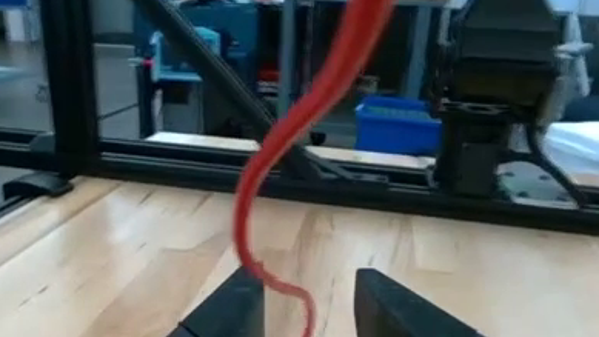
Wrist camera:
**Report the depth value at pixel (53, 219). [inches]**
I'd say 14.6 inches.

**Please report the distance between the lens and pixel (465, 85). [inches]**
Around 15.2 inches.

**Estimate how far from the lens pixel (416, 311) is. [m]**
The depth is 0.082 meters.

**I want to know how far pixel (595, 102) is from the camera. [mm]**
About 2442 millimeters from the camera.

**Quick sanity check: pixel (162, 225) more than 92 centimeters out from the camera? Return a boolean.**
false

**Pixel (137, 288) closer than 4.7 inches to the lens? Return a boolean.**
false

